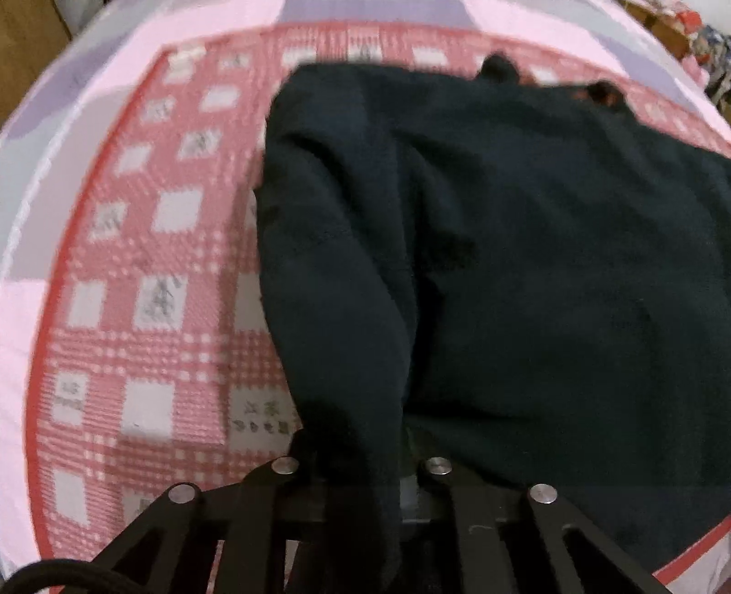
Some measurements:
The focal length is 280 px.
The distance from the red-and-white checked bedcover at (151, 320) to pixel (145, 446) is 10 cm.
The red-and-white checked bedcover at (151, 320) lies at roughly 18 cm from the camera.
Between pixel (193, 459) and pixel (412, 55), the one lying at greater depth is pixel (412, 55).
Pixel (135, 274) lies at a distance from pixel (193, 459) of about 15 cm.
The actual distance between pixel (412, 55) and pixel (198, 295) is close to 44 cm.
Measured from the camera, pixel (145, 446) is 15 cm away.
